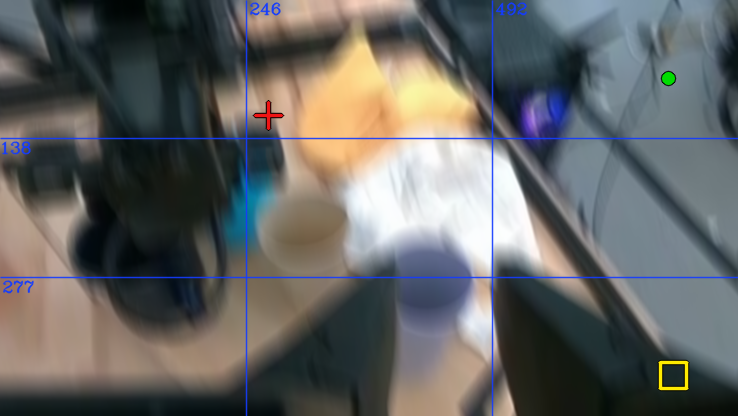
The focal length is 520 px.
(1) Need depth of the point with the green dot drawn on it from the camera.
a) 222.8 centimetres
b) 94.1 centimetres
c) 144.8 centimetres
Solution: a
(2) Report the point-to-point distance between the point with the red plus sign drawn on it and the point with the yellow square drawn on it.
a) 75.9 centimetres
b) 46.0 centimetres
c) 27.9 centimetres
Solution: a
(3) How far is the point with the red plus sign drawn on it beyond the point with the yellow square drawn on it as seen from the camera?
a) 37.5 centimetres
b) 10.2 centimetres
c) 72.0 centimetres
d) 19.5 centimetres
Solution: c
